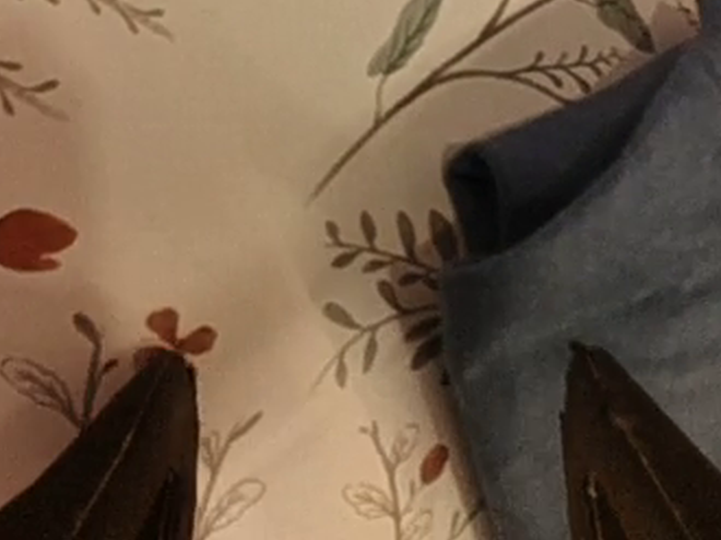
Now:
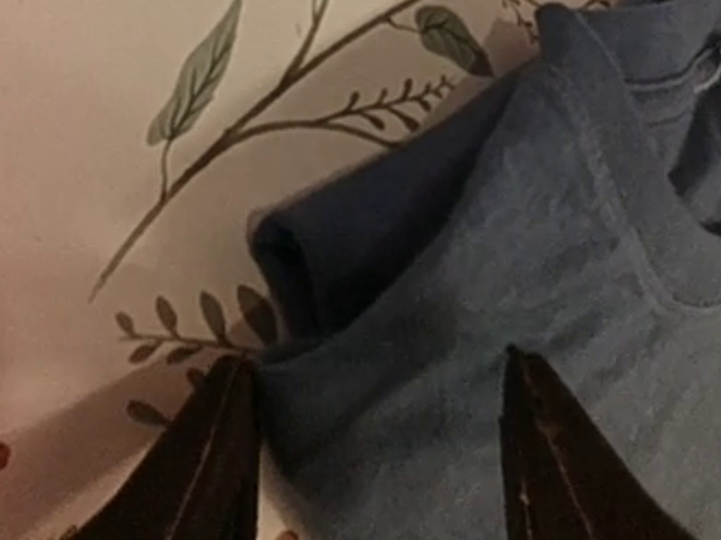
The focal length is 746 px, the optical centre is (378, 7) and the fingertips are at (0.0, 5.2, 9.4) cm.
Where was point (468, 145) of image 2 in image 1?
[636, 102]
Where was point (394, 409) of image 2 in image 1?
[551, 333]
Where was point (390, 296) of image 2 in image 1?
[560, 228]
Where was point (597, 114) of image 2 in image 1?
out of view
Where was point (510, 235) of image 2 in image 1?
[668, 179]
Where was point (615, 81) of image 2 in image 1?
out of view
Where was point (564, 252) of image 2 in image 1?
[712, 206]
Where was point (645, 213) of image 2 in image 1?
out of view
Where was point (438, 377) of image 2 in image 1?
[591, 309]
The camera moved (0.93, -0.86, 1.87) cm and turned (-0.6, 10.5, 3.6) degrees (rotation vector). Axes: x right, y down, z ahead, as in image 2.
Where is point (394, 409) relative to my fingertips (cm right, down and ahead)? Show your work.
Match in image 1: (551, 333)
Lens distortion: too large to triangulate
Depth ≈ 10.6 cm
Right of the camera ≈ 0.3 cm
Down from the camera ≈ 6.3 cm
Offset = (right, down, depth) - fingertips = (0.3, 6.3, 10.6) - (0.0, 5.2, 9.4) = (0.3, 1.1, 1.2) cm
Between the fingers? maybe
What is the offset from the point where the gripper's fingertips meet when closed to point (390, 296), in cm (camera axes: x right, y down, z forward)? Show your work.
Match in image 1: (560, 228)
Lens distortion: large, but it has little effect on this depth
Corrected for the turn = (560, 228) rotated by (0.6, -10.5, -3.6) degrees = (432, 206)
Shift in y = 206 - 296 = -90 px
Pixels from centre = 206 - 7 = 199 px
Depth = (focal length * move down - pixels from centre * move ahead) / shift = (746 * (-0.86) - 199 * 1.87) / (-90) = (-641.56 - 372.13) / (-90) = -1013.69 / (-90) = 11.3 cm
Right of the camera ≈ 0.2 cm
Down from the camera ≈ 4.6 cm
Offset = (right, down, depth) - fingertips = (0.2, 4.6, 11.3) - (0.0, 5.2, 9.4) = (0.2, -0.6, 1.9) cm
Between the fingers? no
